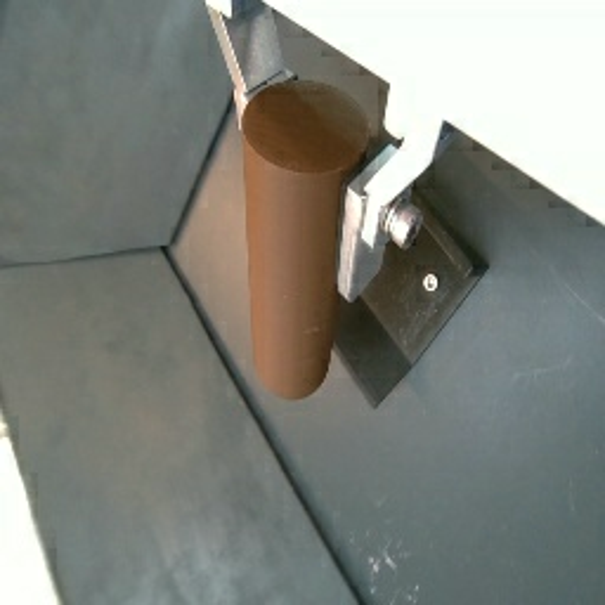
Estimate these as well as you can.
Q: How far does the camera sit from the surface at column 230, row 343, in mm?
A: ~398mm.
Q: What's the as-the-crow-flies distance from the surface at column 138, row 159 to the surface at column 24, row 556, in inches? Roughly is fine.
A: ~12in.
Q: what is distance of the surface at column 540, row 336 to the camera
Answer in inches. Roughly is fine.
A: ~10in.
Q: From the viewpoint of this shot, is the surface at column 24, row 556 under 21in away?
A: Yes.
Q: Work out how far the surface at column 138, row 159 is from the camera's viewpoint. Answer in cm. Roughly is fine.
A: ~39cm.
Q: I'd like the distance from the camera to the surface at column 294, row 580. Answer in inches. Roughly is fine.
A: ~13in.
